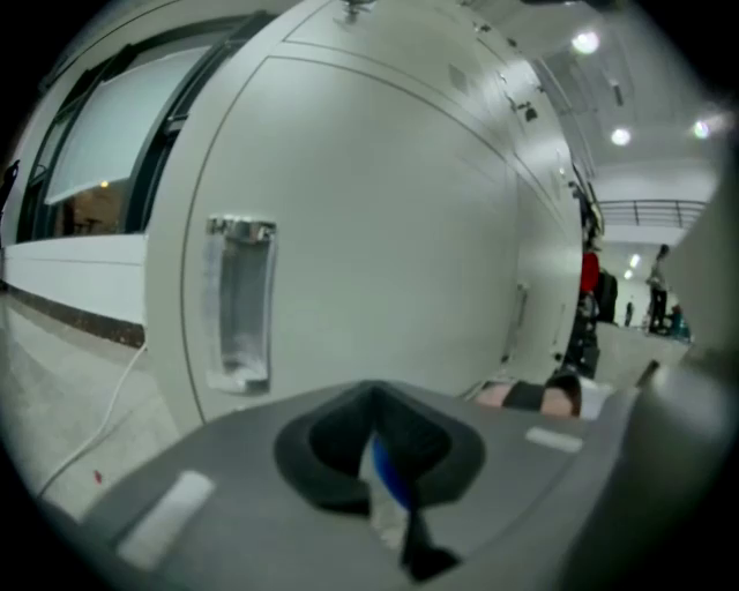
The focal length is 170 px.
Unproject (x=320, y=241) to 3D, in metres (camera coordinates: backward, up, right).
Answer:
(-0.096, 0.031, -0.029)

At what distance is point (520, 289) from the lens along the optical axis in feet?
0.593

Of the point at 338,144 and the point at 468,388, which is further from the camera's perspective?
the point at 468,388

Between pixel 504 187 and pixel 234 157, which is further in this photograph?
pixel 504 187

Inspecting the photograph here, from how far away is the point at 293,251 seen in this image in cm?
9.2

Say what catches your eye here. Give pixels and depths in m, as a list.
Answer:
- pale grey locker door [381, 231]: 0.108 m

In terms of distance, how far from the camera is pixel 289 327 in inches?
3.81

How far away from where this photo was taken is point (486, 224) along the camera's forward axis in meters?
0.143

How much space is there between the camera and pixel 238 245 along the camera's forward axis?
0.079m

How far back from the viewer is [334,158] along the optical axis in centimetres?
9.0

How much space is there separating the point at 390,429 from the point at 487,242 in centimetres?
17.4

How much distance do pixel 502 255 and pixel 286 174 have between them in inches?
8.13

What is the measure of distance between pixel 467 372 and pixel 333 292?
16.2cm

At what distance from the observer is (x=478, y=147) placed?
13.0 centimetres

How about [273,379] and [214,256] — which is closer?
[214,256]

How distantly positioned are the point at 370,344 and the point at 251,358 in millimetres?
77

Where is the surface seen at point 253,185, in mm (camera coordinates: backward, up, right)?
(-77, 62, -66)

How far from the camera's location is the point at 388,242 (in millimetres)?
111
